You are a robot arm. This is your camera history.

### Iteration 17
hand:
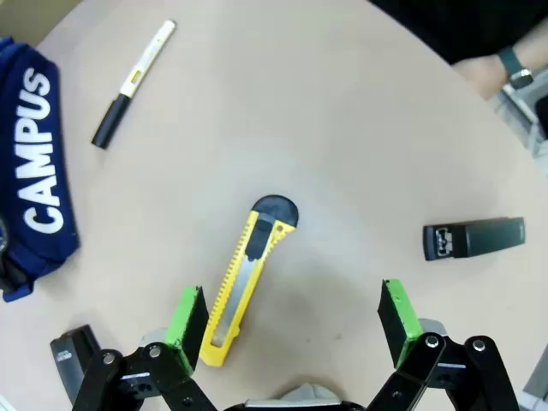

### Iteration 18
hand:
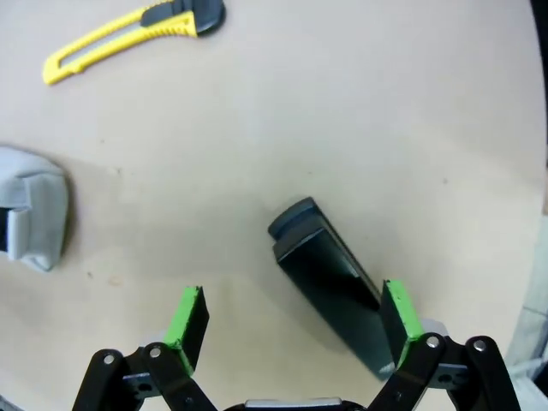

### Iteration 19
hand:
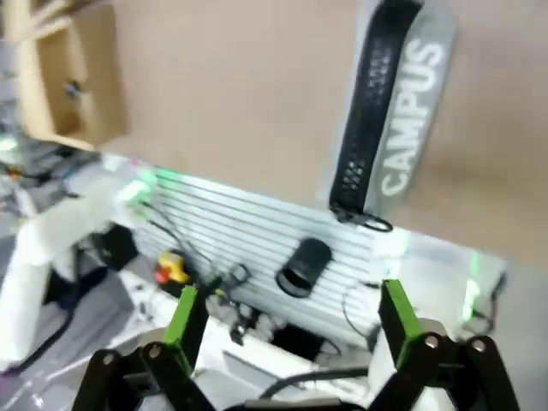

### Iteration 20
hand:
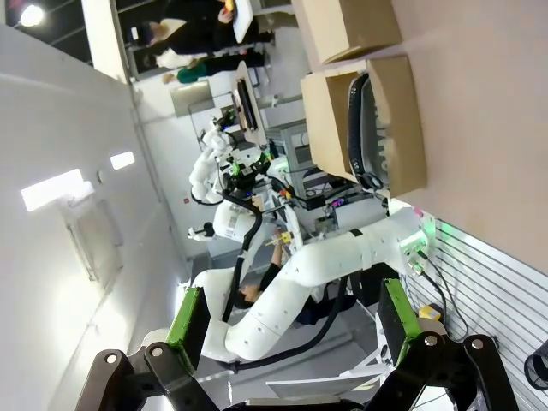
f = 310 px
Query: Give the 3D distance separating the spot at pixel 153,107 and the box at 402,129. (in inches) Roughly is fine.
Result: Around 225 in.
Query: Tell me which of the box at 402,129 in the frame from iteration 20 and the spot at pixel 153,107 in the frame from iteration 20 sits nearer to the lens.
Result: The box at 402,129 in the frame from iteration 20.
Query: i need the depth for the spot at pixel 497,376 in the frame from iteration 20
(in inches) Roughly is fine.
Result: Around 3 in.
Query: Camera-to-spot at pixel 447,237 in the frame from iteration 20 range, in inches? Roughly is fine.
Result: Around 28 in.
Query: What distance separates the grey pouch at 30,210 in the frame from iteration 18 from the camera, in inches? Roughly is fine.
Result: Around 6 in.
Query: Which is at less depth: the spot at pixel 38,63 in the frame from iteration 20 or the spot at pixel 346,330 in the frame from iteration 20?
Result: The spot at pixel 38,63 in the frame from iteration 20.
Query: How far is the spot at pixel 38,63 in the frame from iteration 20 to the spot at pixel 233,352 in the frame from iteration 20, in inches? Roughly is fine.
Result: Around 120 in.
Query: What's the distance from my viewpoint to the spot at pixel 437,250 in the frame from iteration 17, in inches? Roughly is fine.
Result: Around 10 in.
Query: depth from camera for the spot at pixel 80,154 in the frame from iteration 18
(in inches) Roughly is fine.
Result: Around 7 in.
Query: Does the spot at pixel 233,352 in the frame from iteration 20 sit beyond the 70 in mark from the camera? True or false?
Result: False.
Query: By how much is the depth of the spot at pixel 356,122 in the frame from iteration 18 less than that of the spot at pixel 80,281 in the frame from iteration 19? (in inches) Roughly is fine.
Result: 97 in.
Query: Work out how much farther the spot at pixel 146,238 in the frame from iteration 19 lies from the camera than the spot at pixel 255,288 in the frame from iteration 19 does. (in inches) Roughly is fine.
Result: Around 7 in.
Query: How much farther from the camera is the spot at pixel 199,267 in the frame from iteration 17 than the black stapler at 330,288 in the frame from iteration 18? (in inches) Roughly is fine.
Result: 4 in.
